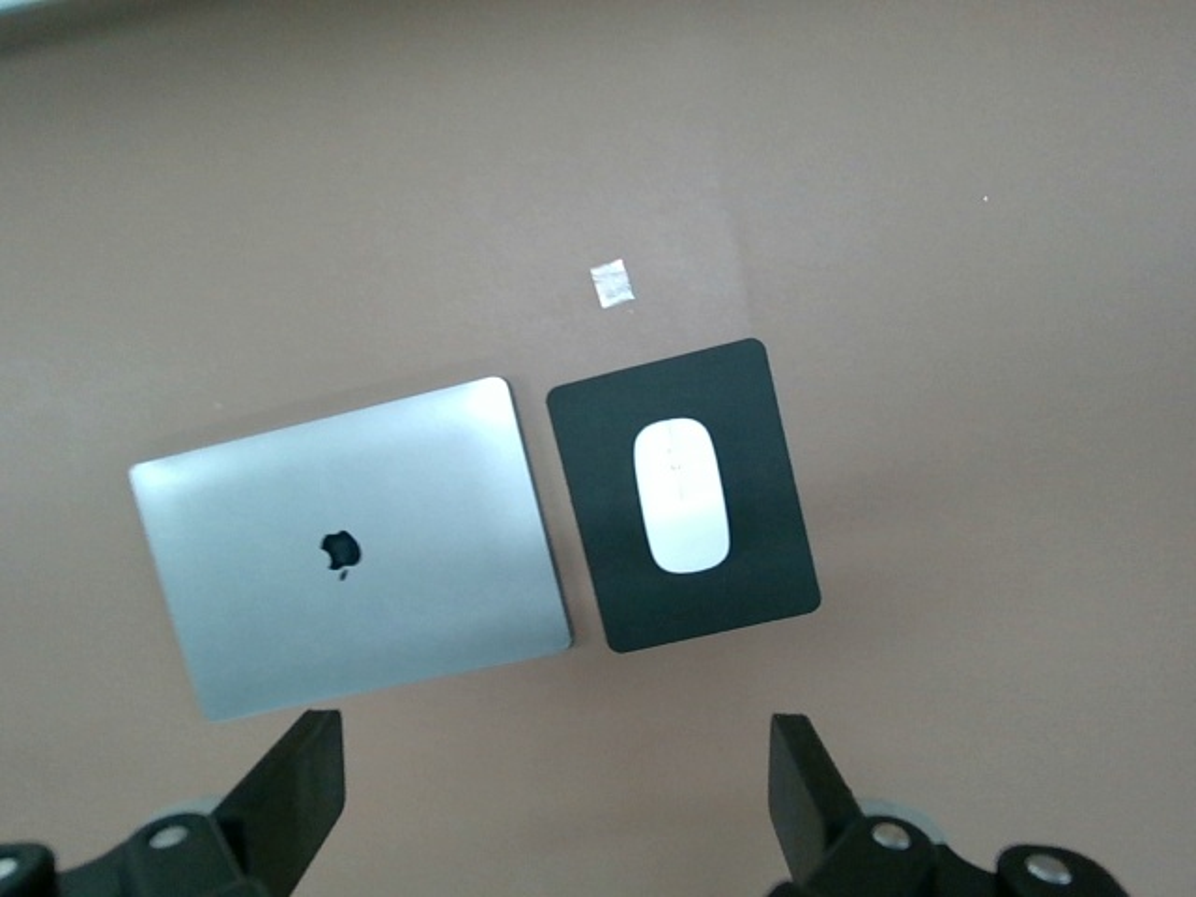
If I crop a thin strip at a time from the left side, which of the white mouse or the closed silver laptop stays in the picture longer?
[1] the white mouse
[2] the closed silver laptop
1

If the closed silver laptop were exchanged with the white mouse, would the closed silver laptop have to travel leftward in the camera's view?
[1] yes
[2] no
2

